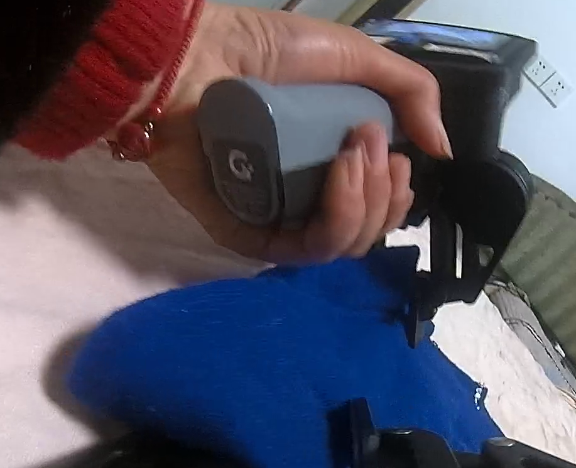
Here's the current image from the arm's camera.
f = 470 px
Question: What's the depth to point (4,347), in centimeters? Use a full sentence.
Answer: From the viewpoint of this photo, point (4,347) is 10.3 centimeters away.

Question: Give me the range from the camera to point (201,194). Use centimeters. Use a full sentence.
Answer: Point (201,194) has a depth from the camera of 15.2 centimeters.

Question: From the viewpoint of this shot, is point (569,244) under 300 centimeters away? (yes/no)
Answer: yes

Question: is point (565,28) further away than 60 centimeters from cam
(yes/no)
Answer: yes

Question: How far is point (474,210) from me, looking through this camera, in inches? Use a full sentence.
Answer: The camera is separated from point (474,210) by 8.0 inches.

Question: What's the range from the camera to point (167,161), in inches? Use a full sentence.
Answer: The camera is separated from point (167,161) by 5.7 inches.

